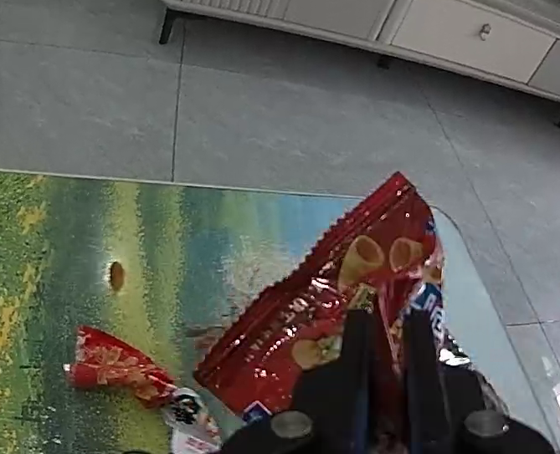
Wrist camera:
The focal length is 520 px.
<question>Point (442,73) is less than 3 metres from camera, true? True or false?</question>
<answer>true</answer>
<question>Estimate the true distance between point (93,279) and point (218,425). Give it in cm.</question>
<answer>12.6 centimetres</answer>
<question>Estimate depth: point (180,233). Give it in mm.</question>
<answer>373 millimetres</answer>
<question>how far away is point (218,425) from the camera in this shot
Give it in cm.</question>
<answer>28.4 centimetres</answer>
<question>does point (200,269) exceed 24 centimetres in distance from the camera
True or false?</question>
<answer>true</answer>
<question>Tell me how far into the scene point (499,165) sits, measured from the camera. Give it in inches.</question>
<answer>58.1 inches</answer>
